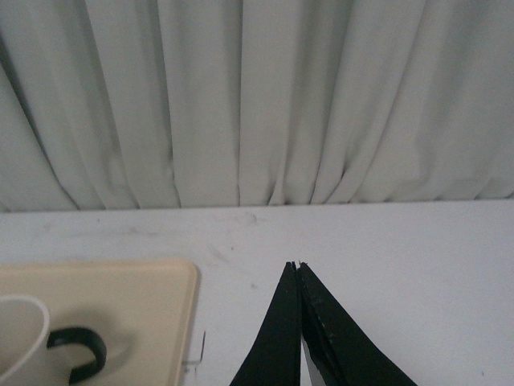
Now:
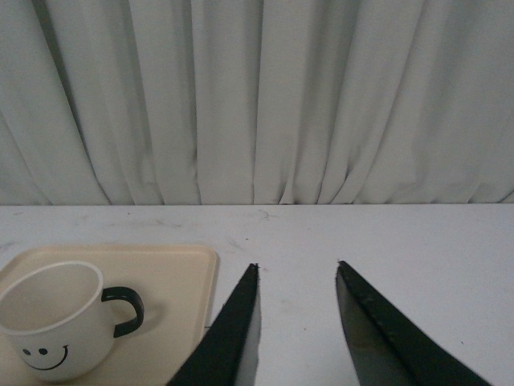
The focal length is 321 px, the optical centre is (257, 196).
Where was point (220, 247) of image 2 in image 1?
[202, 259]
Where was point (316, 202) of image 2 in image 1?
[310, 202]
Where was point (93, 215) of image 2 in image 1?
[57, 222]
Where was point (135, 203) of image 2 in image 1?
[106, 207]
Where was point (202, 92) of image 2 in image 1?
[175, 81]
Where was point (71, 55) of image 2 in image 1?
[10, 35]
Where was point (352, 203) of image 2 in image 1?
[350, 202]
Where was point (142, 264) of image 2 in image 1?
[111, 283]
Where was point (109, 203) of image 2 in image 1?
[76, 207]
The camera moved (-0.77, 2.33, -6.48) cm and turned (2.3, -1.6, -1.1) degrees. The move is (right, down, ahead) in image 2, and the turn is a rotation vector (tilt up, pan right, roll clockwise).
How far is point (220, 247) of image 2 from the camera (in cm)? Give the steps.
In image 1: (202, 259)
Lens distortion: small
Corrected for the turn = (202, 259) rotated by (-2.3, 1.6, 1.1) degrees = (209, 271)
Parallax in y = 271 - 247 = 24 px
Pixels from centre = 271 - 196 = 75 px
Depth = (focal length × move down - pixels from centre × move ahead) / parallax = (321 × 2.33 - 75 × (-6.48)) / 24 = (747.93 - (-486)) / 24 = 1233.93 / 24 = 51.4 cm
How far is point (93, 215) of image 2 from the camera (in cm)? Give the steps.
In image 1: (57, 222)
Lens distortion: small
Corrected for the turn = (57, 222) rotated by (-2.3, 1.6, 1.1) degrees = (68, 231)
Parallax in x = 68 - 93 = -25 px
Pixels from centre = 68 - 257 = -189 px
Depth = (focal length × move right - pixels from centre × move ahead) / parallax = (321 × (-0.77) - (-189) × (-6.48)) / (-25) = (-247.17 - 1224.72) / (-25) = -1471.89 / (-25) = 58.9 cm
